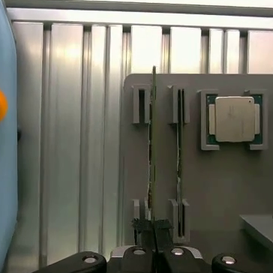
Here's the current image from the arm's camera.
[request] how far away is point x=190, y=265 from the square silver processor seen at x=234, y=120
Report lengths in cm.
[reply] 20.4 centimetres
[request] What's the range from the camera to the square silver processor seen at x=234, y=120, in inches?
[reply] 10.9 inches
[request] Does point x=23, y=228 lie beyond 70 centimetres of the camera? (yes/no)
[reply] no
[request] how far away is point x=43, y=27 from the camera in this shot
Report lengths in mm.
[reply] 300 millimetres
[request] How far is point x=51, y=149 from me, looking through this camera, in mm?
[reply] 298 millimetres
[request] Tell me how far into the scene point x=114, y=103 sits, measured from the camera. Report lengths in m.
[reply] 0.298 metres
